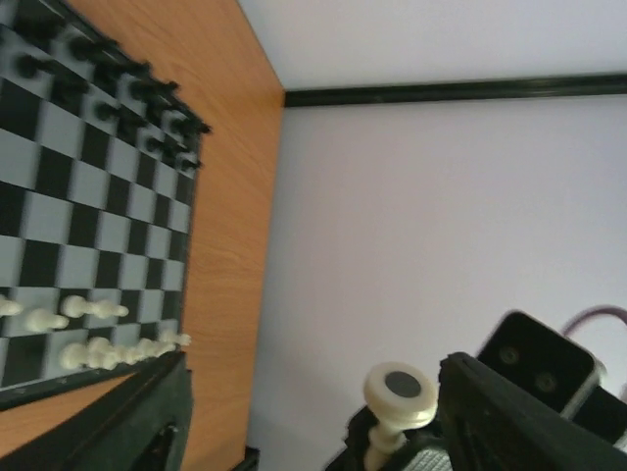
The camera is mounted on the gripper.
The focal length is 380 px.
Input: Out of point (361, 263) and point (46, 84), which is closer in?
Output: Point (46, 84) is closer.
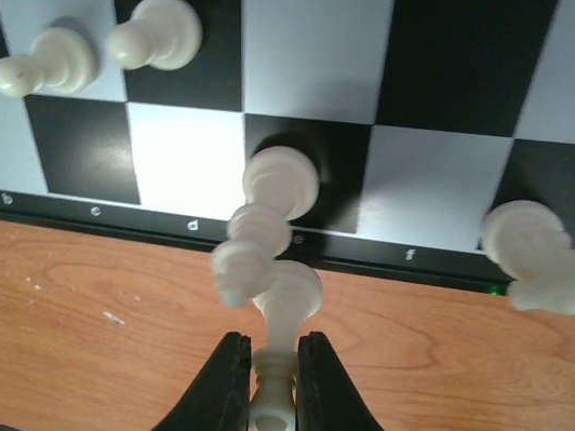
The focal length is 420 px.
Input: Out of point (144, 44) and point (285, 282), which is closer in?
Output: Point (144, 44) is closer.
